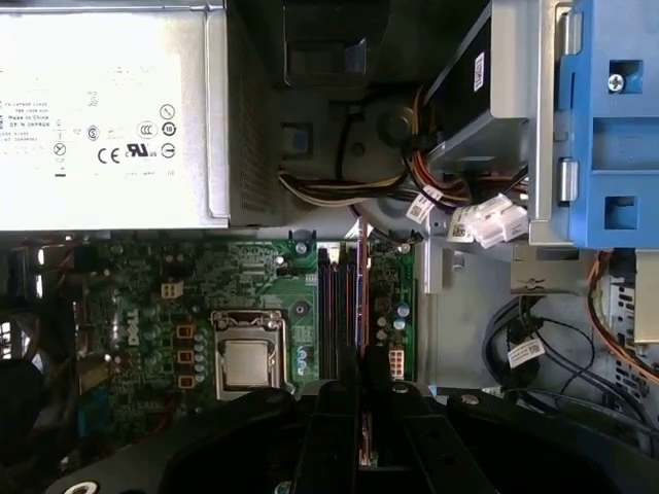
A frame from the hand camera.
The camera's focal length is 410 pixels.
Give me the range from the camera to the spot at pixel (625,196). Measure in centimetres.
approx. 13.1 cm

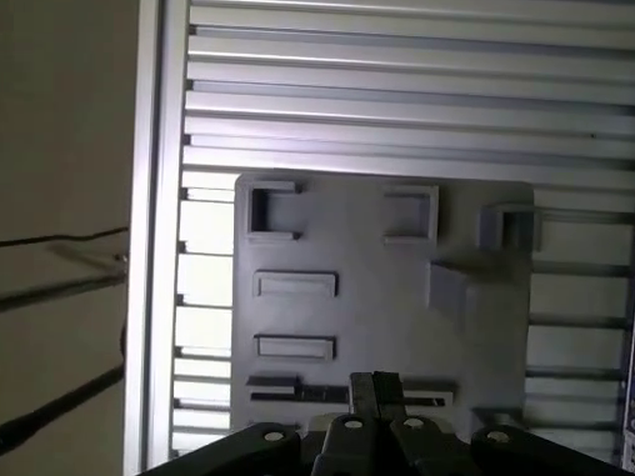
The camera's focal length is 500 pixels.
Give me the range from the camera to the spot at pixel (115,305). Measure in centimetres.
approx. 118.3 cm

